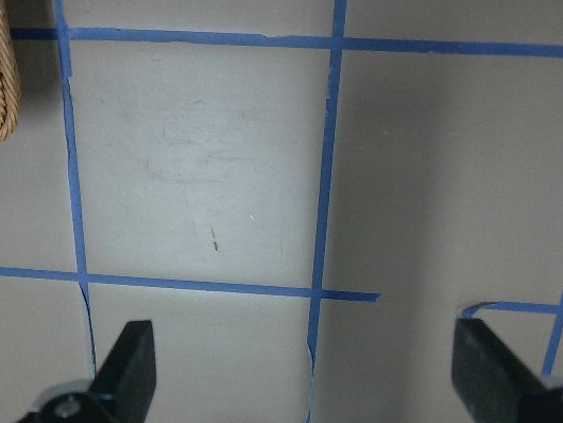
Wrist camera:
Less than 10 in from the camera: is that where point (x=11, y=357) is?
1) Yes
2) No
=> 2)
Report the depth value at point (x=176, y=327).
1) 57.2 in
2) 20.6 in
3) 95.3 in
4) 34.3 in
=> 2)
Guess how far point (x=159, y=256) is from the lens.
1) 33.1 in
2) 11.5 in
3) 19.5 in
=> 3)
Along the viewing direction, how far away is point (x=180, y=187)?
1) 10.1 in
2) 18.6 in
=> 2)
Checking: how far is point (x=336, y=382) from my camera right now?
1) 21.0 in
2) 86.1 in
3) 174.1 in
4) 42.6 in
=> 1)
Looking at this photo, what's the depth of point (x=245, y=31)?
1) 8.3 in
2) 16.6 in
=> 2)
